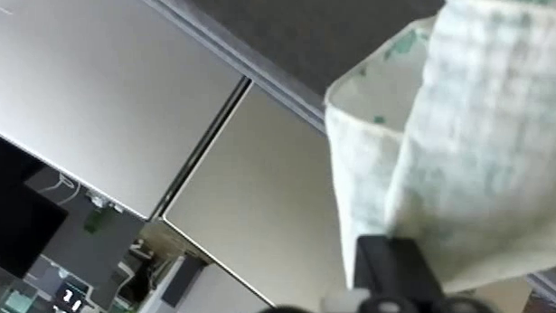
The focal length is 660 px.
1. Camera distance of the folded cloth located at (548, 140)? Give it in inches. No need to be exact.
6 in
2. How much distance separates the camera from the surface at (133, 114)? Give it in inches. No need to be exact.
29 in
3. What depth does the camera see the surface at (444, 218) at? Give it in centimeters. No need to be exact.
17 cm
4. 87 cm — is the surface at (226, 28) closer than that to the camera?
yes
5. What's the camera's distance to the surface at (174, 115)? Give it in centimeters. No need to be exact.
74 cm
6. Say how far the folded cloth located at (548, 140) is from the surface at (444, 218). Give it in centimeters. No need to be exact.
3 cm
